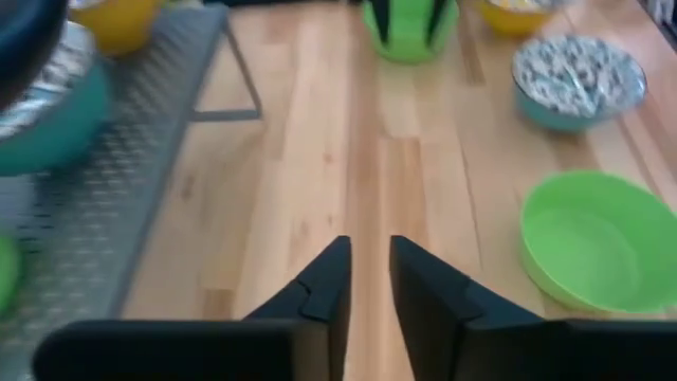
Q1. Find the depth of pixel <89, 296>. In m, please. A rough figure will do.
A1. 0.18 m

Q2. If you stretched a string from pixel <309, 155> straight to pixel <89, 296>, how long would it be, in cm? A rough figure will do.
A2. 25 cm

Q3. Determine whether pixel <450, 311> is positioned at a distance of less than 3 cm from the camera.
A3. no

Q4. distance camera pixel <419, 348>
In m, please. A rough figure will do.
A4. 0.08 m

